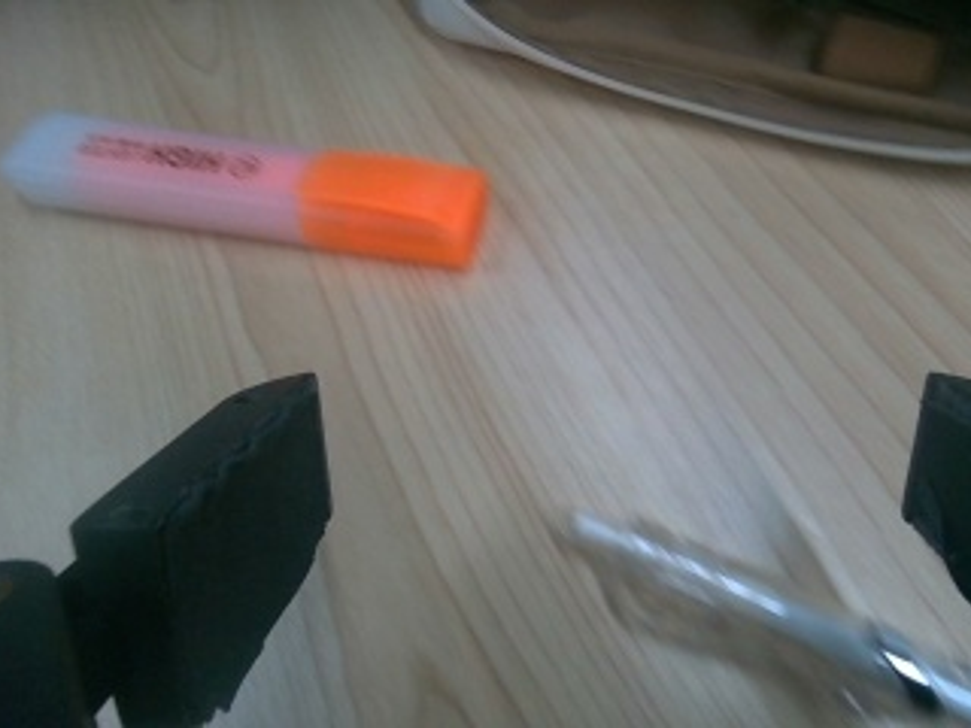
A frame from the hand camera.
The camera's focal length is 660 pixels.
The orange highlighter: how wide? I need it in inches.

0.9

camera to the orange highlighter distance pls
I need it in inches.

5.9

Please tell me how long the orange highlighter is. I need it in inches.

4.6

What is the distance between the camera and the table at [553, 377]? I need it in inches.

5.6

